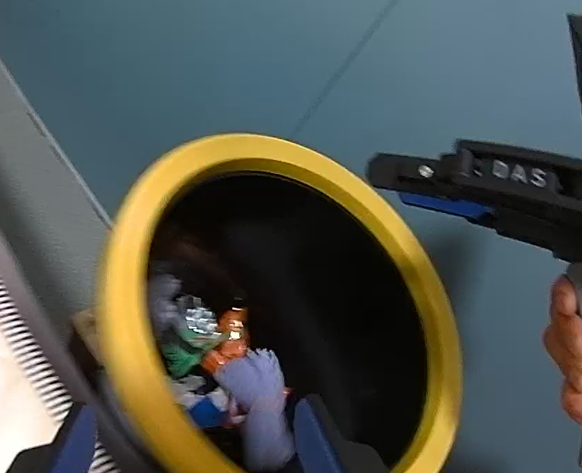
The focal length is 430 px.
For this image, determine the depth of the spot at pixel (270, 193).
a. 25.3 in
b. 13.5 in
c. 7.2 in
b.
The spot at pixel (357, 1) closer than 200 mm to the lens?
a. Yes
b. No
b.
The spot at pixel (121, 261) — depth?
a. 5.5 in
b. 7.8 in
b.
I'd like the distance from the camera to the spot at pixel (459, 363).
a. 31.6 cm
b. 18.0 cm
a.
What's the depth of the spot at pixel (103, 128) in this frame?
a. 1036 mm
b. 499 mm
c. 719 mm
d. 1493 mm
c.
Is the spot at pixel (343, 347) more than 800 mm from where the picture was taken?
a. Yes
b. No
b.
